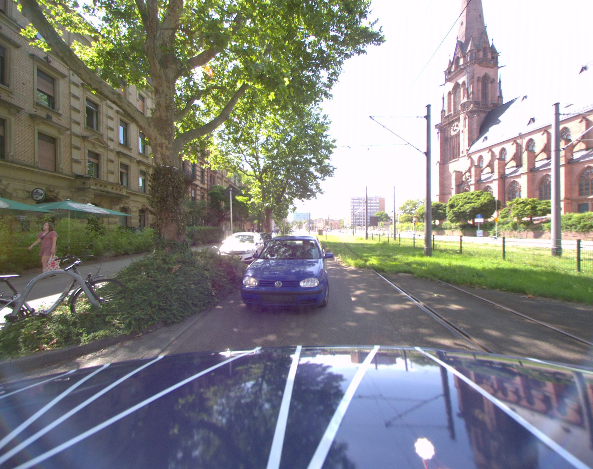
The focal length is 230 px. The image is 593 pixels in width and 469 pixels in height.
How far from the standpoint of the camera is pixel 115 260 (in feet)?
38.5

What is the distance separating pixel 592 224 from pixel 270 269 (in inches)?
1430

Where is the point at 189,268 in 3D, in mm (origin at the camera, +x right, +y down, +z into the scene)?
(-2634, 839, 5724)

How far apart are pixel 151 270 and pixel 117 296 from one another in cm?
83

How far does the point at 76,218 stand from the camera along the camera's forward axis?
47.5 ft

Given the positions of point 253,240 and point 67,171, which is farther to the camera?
point 67,171

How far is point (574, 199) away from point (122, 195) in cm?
6078

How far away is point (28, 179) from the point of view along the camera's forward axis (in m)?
13.1

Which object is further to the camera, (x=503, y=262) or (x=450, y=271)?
(x=503, y=262)

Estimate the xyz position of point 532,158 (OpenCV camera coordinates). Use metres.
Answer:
(43.48, -14.01, 41.32)

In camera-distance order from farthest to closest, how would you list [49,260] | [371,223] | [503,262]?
1. [371,223]
2. [503,262]
3. [49,260]

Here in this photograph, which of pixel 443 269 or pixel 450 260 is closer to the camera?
pixel 443 269

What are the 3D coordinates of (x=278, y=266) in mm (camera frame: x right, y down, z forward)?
(-397, 703, 5000)

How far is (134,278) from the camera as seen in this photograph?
493cm

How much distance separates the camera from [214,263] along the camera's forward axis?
6.88 metres

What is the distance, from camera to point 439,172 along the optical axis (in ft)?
220

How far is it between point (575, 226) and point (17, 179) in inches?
1869

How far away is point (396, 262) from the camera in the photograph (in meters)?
10.8

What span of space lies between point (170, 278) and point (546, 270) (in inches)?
473

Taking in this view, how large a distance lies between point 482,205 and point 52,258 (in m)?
48.4

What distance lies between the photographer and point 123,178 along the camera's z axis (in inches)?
820

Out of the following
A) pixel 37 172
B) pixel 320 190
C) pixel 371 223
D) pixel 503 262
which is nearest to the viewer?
pixel 503 262

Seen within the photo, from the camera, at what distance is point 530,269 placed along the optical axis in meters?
8.60
